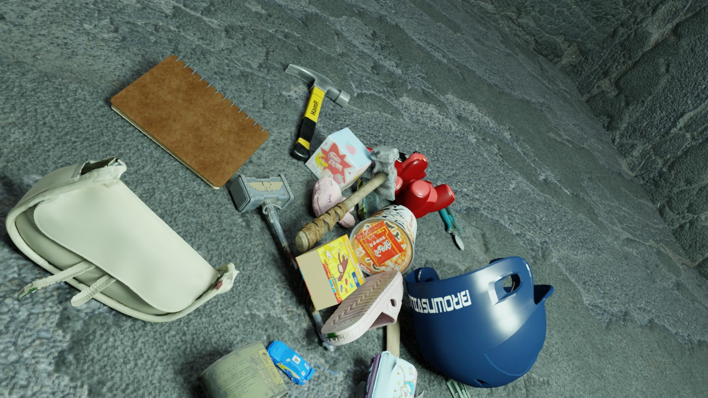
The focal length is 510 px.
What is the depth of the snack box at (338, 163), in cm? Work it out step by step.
Edge pixels: (357, 137), (318, 178)
True span parallel to the image plane ≈ 11.7 cm
Apparent span = √((357 − 318)² + (178 − 137)²) = 57 px
Depth = focal length × true span / apparent span = 510 × 11.7 / 57 = 104.7 cm
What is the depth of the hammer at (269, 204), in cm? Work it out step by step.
Edge pixels: (244, 176), (332, 351)
True span parallel to the image plane ≈ 32.5 cm
Apparent span = √((332 − 244)² + (351 − 176)²) = 196 px
Depth = focal length × true span / apparent span = 510 × 32.5 / 196 = 84.6 cm
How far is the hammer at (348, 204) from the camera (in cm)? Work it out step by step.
Edge pixels: (397, 148), (301, 252)
True span parallel to the image plane ≈ 26.0 cm
Apparent span = √((397 − 301)² + (252 − 148)²) = 142 px
Depth = focal length × true span / apparent span = 510 × 26.0 / 142 = 93.4 cm
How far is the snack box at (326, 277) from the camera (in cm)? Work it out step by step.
Edge pixels: (316, 247), (339, 303)
True span parallel to the image plane ≈ 10.0 cm
Apparent span = √((339 − 316)² + (303 − 247)²) = 61 px
Depth = focal length × true span / apparent span = 510 × 10.0 / 61 = 83.6 cm
